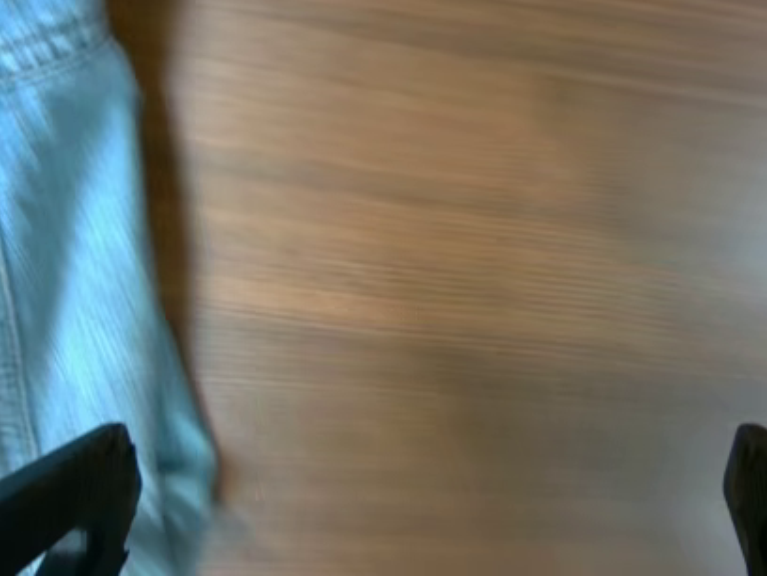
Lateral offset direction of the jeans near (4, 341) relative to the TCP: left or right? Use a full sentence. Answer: Aligning the TCP with the jeans near (4, 341) requires a shift to the left.
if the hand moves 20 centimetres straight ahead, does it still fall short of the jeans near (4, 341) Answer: No
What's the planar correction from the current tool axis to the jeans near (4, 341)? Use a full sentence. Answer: The in-plane displacement from the gripper axis to the jeans near (4, 341) amounts to 14.3 centimetres left and 4.7 centimetres down.
